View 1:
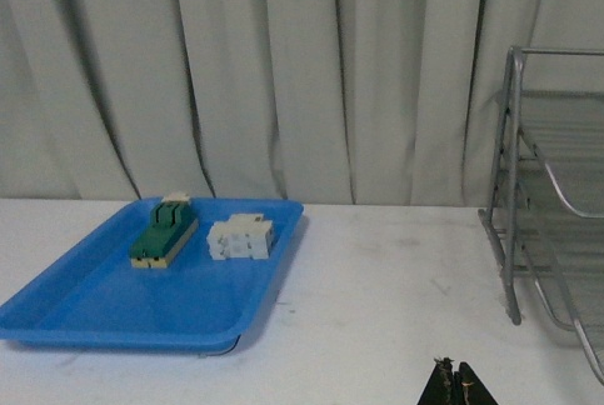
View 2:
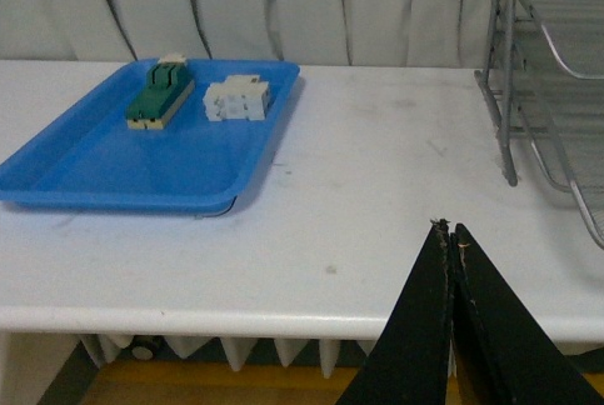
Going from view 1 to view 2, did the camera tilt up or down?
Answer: down
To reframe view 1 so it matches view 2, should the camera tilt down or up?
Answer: down
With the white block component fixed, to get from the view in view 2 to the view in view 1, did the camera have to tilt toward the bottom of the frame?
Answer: no
